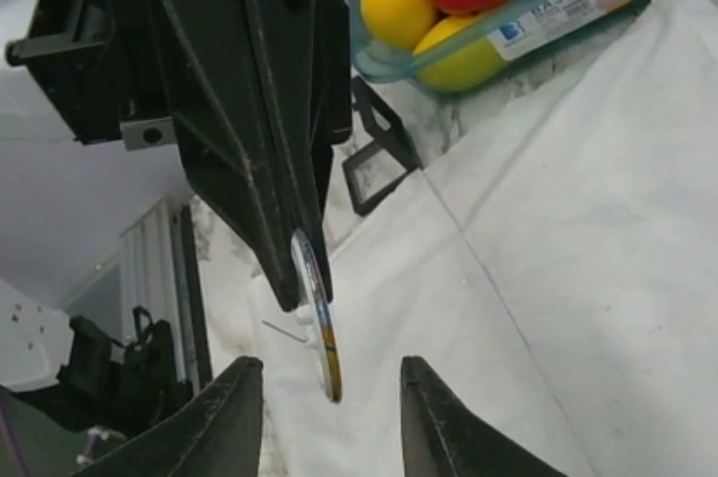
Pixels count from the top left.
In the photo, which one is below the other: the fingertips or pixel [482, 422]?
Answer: pixel [482, 422]
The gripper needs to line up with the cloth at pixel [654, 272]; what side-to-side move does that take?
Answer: right 19.5 cm
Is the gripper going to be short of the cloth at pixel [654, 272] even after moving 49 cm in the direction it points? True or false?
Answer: false
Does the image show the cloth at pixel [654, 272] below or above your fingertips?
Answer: above
